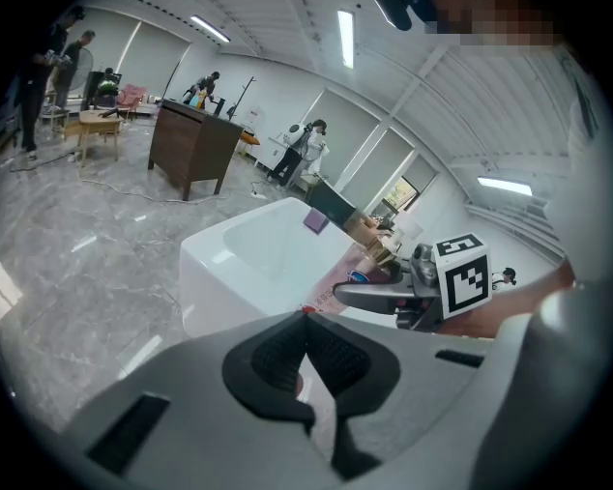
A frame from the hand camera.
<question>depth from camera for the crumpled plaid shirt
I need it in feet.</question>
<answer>Not found</answer>
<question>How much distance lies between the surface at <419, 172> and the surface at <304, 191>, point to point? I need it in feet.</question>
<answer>10.3ft</answer>
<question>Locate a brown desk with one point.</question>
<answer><195, 148></answer>
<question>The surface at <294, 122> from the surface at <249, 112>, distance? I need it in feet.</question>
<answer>4.5ft</answer>
